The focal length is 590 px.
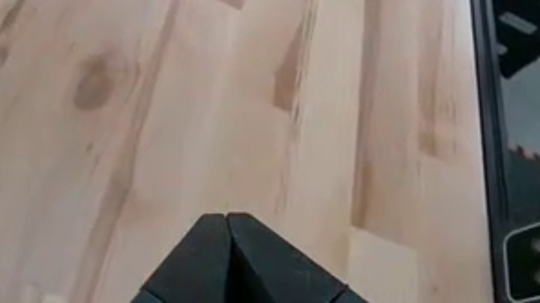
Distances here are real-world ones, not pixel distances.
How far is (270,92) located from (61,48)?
0.406 feet

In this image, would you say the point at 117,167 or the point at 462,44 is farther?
the point at 462,44

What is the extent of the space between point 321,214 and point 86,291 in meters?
0.135

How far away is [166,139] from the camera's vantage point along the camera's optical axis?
0.304 metres

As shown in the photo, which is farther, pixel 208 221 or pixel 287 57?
pixel 287 57

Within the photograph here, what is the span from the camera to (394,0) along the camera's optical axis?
0.454 meters

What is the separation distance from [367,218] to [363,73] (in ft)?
0.345

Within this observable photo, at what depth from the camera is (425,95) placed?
0.416 m

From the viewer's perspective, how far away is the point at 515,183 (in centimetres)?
41.1

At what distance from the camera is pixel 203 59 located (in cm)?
34.1

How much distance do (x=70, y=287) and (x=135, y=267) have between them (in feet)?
0.103

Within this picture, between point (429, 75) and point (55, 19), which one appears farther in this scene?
point (429, 75)

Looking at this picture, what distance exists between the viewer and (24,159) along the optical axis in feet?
0.857

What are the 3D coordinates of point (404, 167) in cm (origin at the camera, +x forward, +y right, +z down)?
(37.5, 7.9, 0.9)

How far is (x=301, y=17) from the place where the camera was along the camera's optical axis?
0.398 meters

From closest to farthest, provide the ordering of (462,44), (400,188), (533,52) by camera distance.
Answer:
(400,188)
(462,44)
(533,52)

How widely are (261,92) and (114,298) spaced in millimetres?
152

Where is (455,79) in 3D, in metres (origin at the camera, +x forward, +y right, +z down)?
(0.440, 0.128, -0.051)

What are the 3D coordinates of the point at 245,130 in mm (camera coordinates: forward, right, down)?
(330, -15, -12)

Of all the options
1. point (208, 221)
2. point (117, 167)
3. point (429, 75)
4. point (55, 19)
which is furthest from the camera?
point (429, 75)

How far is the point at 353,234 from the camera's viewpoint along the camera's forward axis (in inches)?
13.03

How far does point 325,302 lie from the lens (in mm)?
72

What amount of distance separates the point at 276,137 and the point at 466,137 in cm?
14.6
